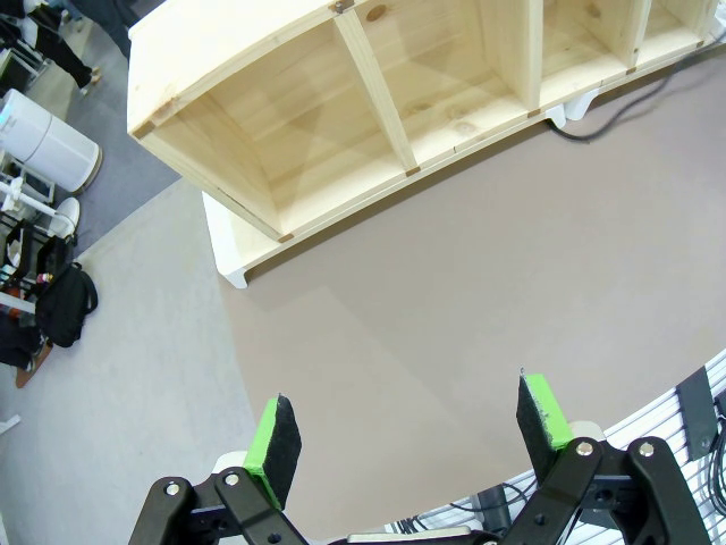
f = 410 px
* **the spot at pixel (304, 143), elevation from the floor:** 0.071 meters.
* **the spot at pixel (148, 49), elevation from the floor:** 0.340 meters.
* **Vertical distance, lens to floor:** 0.519 meters.
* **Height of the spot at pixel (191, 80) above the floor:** 0.338 meters.
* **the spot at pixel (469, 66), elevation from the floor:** 0.072 meters.
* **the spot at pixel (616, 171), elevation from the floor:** 0.000 meters.
